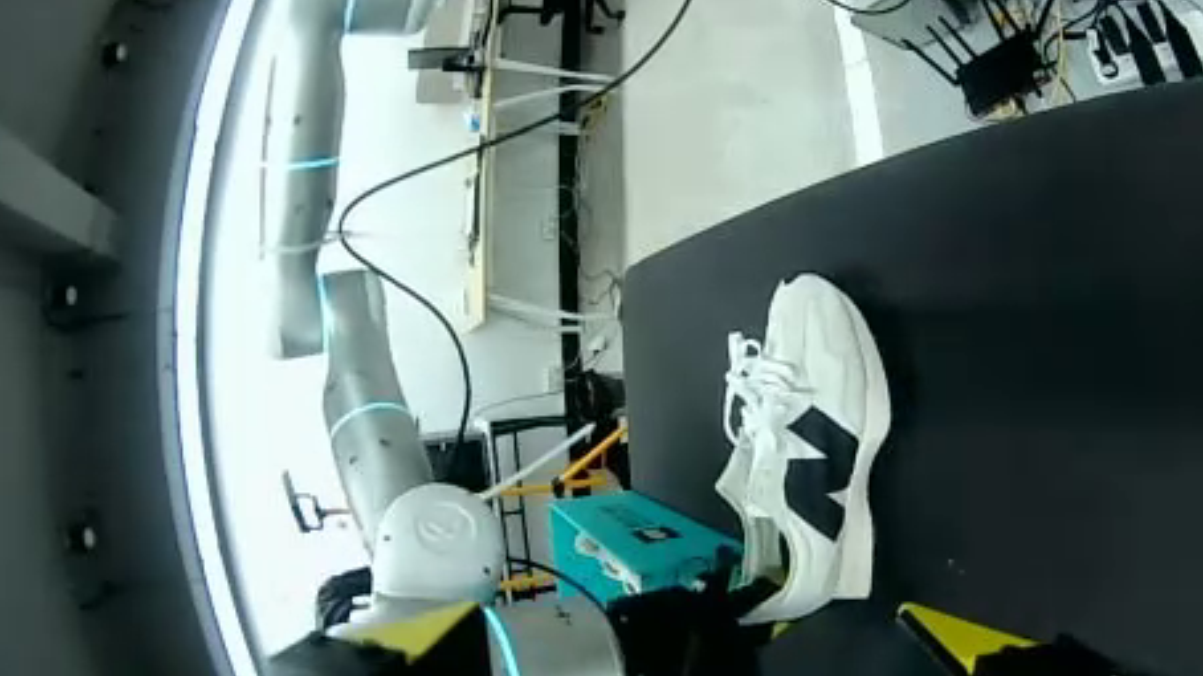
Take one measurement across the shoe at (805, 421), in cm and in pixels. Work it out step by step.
Real size ~ 28.8 cm
Edges: (791, 619), (817, 276)
Size in pixels = sqrt((817 - 791)**2 + (619 - 276)**2) = 344 px
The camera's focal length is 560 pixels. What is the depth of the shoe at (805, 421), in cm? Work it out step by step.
Depth = focal length * real size / size in pixels = 560 * 28.8 / 344 = 46.9 cm
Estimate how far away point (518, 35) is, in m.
3.01
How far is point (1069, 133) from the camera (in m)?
0.28
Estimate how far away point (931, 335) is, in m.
0.42
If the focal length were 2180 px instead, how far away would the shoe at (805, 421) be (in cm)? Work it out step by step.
Depth = focal length * real size / size in pixels = 2180 * 28.8 / 344 = 182.5 cm
